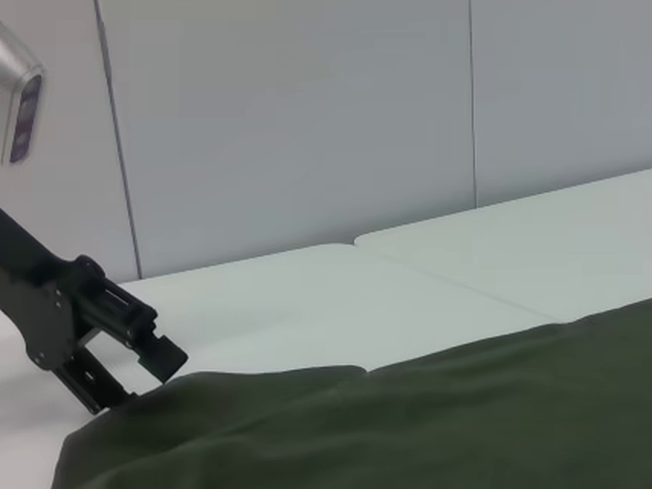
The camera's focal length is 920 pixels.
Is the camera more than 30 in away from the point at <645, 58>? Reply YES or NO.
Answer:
YES
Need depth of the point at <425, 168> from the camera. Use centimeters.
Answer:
102.0
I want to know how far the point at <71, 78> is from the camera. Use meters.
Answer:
0.833
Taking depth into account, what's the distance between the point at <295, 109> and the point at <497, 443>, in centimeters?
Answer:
52.3
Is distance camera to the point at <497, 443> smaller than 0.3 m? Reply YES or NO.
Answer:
NO
